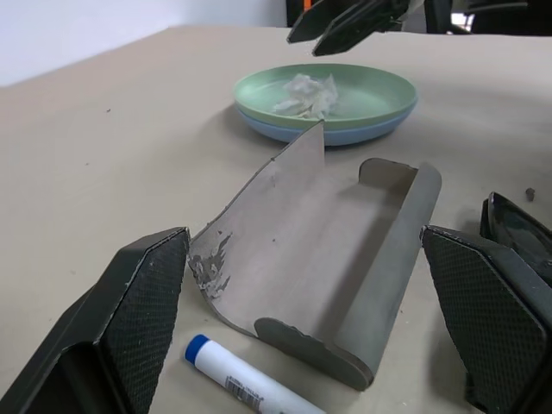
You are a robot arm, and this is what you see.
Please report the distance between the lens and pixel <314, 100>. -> around 32.9 cm
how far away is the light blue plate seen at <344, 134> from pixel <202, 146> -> around 13.8 cm
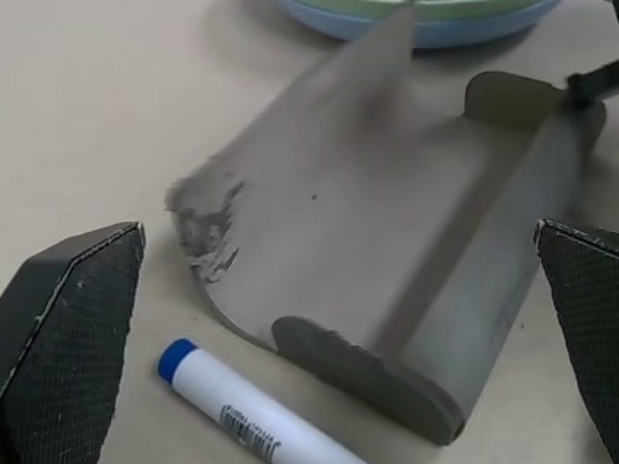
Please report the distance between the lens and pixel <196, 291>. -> around 19.5 cm
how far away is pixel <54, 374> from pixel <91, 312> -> around 1.2 cm
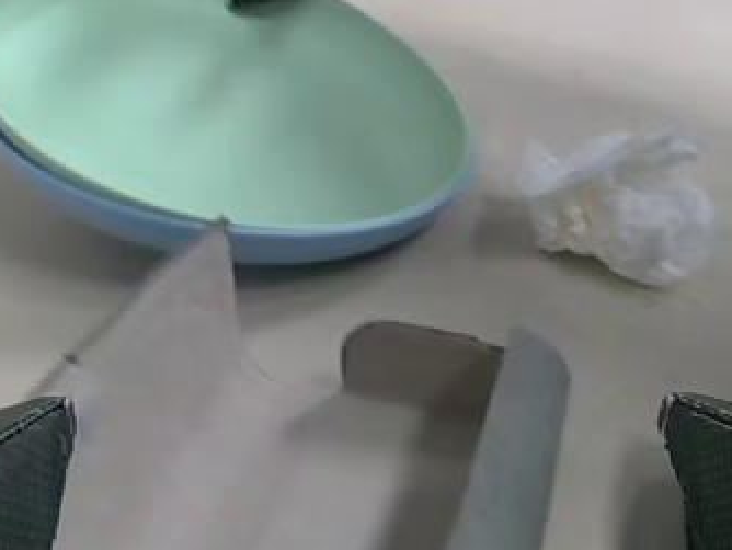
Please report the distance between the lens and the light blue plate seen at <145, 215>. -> around 25.5 cm
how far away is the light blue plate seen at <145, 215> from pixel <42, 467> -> around 17.3 cm
